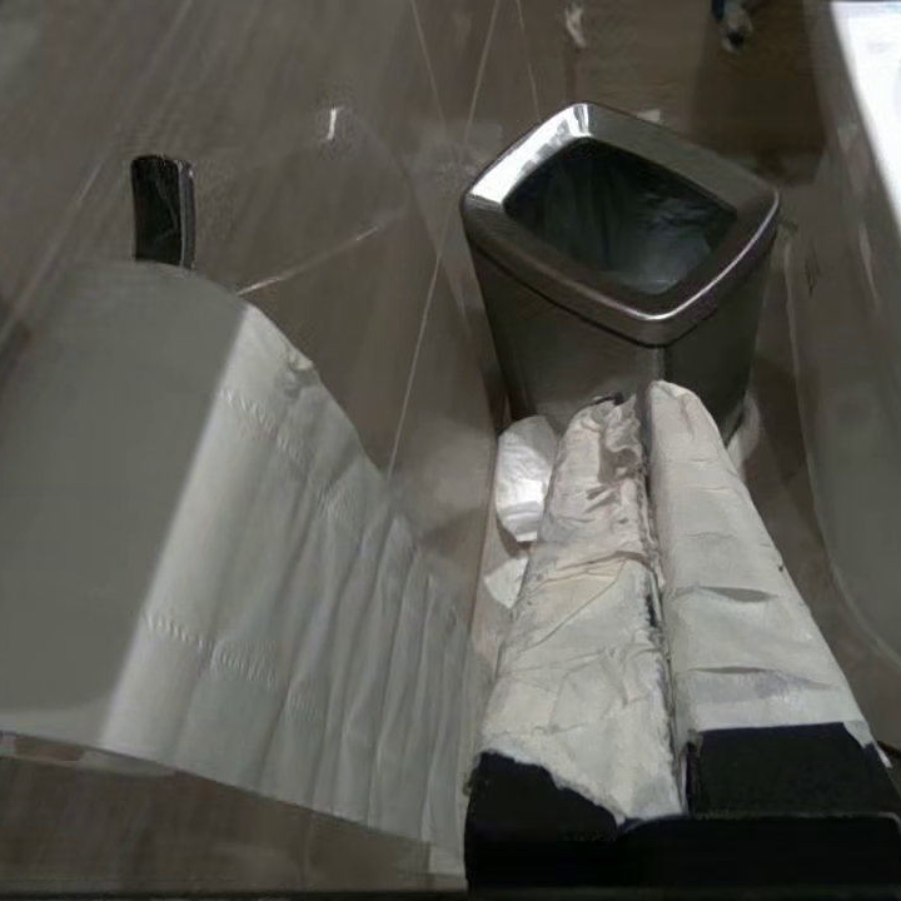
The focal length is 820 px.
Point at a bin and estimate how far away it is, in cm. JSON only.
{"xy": [621, 237], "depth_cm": 73.8}
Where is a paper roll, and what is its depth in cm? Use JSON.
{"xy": [69, 501], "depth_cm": 16.6}
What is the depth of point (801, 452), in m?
0.901
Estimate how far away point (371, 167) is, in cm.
49.8
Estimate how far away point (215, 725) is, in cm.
18.0
